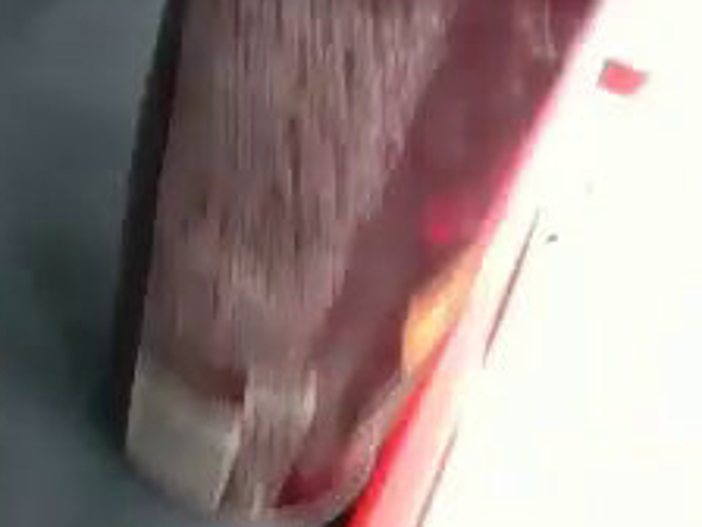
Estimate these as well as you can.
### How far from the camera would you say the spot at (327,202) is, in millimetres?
152 mm or so.

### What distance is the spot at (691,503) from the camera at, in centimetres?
The camera is 131.4 cm from the spot at (691,503).

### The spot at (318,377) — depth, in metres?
I'd estimate 0.184 m.

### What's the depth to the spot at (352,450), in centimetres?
About 21.0 cm from the camera.

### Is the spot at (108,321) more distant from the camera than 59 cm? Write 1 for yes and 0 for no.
0

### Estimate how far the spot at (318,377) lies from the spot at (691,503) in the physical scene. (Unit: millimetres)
Around 1247 mm.

